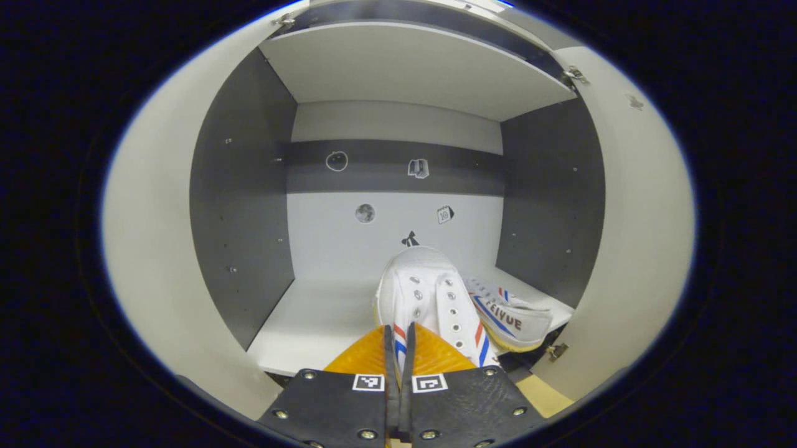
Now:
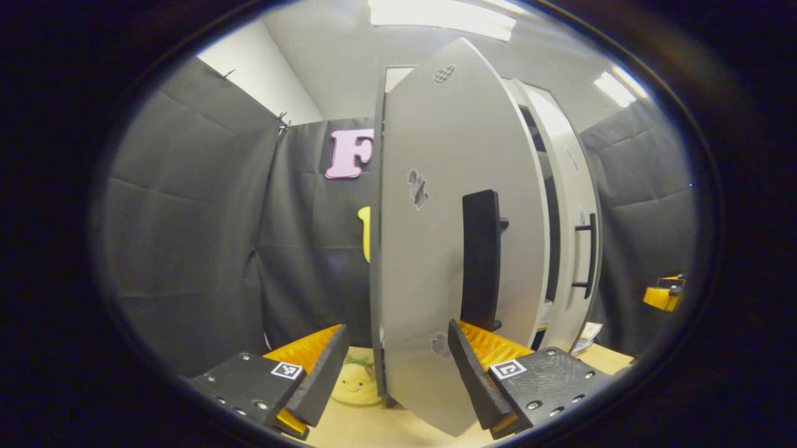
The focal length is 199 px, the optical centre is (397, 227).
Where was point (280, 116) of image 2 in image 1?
out of view
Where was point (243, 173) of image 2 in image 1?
out of view
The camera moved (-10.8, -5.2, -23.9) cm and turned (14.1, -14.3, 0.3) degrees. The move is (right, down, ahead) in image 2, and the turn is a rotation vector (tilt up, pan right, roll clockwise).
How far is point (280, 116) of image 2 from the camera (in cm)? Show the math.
Same point in image 1: out of view, so can't triangulate
Depth ≈ 96.9 cm
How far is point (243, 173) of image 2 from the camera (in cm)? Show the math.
Same point in image 1: out of view, so can't triangulate
Depth ≈ 73.1 cm
